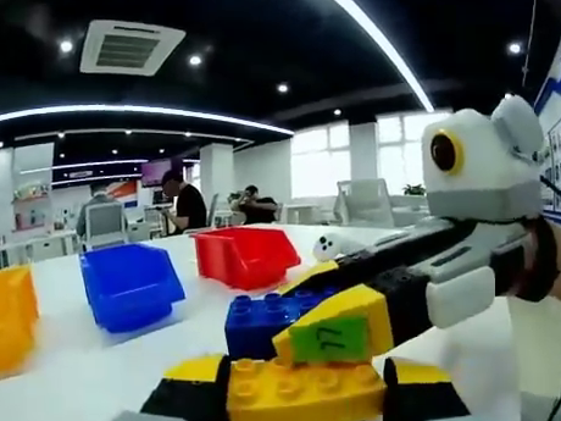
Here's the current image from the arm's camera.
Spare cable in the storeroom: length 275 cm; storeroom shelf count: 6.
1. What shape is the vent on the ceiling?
Roughly square
2. Is the surface at 489,313 nearer to the camera than the surface at 210,363, or the other way round?
the surface at 210,363
3. Could you figure out which of the surface at 327,345 and the surface at 177,149 is farther away?
the surface at 177,149
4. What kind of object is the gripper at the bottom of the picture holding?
Brick
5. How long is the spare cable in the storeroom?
275 cm
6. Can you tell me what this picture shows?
Robot grippers handle toy building bricks on a white table with colourful plastic bins, while people sit in an office behind.
